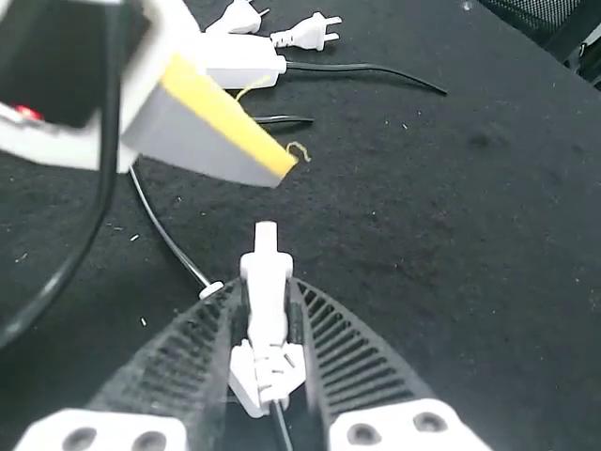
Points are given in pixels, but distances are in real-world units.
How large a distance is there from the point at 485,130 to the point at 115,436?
0.29m

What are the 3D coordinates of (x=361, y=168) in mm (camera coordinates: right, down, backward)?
(38, -30, -248)

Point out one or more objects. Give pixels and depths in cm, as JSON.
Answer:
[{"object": "white two-prong plug", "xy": [265, 258], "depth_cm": 12.6}]

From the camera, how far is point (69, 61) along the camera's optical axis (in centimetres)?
7.5

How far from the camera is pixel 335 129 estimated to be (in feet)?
0.84

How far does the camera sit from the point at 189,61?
8.7cm

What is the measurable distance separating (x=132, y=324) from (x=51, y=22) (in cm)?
13.5

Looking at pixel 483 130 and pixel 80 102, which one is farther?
pixel 483 130

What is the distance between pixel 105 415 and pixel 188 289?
0.12 m

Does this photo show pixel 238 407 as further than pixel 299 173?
No

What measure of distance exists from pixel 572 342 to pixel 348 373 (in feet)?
0.65

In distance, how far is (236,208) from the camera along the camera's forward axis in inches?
8.52

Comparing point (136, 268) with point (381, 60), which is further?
point (381, 60)

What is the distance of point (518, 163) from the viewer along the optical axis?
282mm

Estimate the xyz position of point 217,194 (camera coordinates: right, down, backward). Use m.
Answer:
(-0.040, -0.013, -0.217)

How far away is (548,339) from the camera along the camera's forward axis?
22.4 cm

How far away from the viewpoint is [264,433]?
0.555ft

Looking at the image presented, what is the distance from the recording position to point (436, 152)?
0.27m
